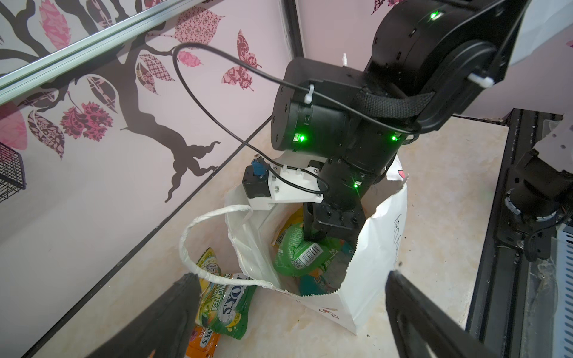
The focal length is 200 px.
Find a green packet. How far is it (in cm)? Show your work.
Location: (301, 255)
Edges: (280, 243), (322, 262)
Apparent size = sqrt((322 - 280)**2 + (262 - 243)**2) = 46 px
Physical size ~ 6.7 cm
Distance from the camera = focal length * physical size / apparent size = 200 * 6.7 / 46 = 29.1 cm
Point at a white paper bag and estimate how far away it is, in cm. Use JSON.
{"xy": [347, 306], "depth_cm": 19.9}
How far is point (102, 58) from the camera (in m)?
0.44
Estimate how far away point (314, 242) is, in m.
0.28
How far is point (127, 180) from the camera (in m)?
0.55
